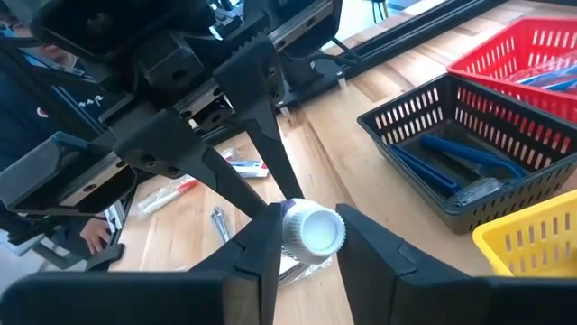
> Is pixel 142,45 further back in the scene than pixel 212,84? Yes or no?
No.
> For this photo, is pixel 276,206 or pixel 441,255 closer to the camera?
Looking at pixel 276,206 and pixel 441,255, the camera sits closer to pixel 276,206.
> What's the depth to pixel 471,52?
The camera depth at pixel 471,52 is 0.31 m.
> Which of these is closer to the viewer: pixel 510,232 or pixel 54,181?
Between pixel 54,181 and pixel 510,232, the nearer to the camera turns out to be pixel 54,181.
> Please give distance of pixel 471,52 from pixel 54,181.
Taking depth into account, pixel 471,52 and pixel 54,181 are 0.37 m apart.
